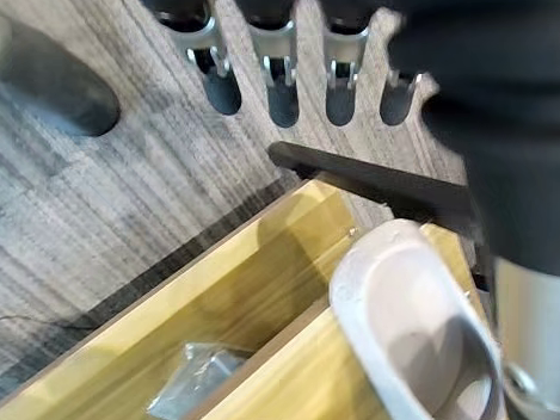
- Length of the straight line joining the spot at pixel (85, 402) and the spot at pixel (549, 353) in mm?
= 422
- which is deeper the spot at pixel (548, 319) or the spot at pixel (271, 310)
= spot at pixel (271, 310)
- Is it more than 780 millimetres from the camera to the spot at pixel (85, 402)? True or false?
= false
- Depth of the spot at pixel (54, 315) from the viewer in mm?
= 455
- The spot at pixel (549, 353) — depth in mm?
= 78
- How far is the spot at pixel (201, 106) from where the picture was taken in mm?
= 489
